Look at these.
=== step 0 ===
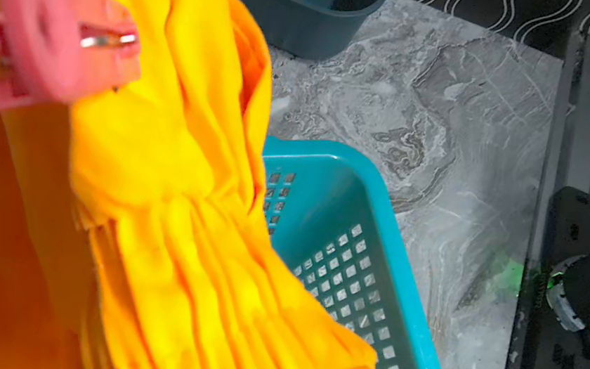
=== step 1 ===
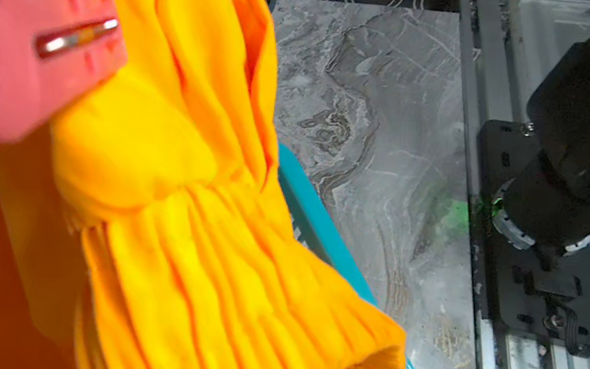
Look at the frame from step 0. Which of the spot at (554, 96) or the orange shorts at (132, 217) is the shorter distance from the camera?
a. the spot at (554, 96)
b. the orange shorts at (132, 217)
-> b
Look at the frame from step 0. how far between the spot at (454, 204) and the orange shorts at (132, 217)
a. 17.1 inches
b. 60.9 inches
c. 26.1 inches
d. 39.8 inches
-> a
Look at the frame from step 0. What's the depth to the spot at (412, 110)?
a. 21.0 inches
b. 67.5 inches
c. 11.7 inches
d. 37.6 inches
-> a
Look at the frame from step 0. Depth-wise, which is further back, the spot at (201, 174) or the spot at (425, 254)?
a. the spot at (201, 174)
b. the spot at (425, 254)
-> b
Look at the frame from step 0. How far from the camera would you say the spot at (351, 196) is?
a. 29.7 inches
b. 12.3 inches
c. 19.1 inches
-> b
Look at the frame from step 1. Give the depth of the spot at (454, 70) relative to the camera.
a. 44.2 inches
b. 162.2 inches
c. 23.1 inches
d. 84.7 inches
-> c
